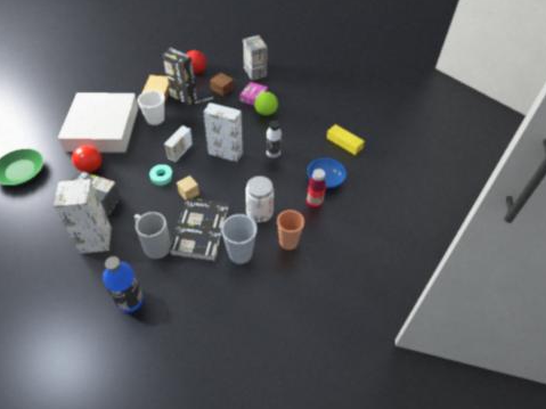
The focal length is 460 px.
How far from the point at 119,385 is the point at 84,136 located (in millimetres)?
746

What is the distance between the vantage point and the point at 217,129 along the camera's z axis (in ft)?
4.323

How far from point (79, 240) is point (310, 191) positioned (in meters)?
0.614

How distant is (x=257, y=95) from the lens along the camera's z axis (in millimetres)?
1557

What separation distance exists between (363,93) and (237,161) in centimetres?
54.0

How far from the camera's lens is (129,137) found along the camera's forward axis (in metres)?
1.449

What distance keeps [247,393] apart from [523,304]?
0.562 metres

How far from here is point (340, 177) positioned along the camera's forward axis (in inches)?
53.42

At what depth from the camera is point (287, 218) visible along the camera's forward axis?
1188 millimetres

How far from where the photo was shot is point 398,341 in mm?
1046

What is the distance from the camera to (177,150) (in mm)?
1375

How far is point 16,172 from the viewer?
134.7cm

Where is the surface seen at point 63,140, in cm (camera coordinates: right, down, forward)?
(-64.3, -19.5, 137.0)

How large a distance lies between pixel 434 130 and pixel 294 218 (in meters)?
0.632

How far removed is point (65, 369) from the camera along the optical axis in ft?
3.315

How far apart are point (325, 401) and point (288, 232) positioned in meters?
0.378

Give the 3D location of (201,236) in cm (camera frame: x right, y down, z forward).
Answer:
(-18.9, 8.3, 120.3)

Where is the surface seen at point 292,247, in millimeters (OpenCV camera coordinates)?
(50, 112, 1208)
